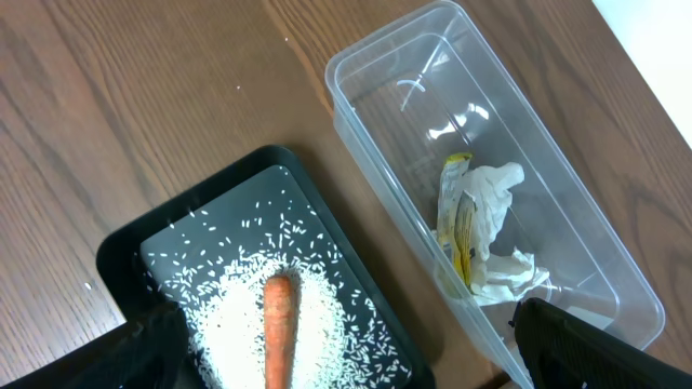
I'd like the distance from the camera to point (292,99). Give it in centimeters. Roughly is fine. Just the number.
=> 36
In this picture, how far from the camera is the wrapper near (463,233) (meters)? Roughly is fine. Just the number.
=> 0.29
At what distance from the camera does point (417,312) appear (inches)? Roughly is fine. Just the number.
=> 14
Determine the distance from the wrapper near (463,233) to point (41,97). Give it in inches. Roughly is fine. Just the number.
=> 16
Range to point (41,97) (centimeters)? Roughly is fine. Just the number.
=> 33
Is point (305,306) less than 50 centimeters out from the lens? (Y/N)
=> Y
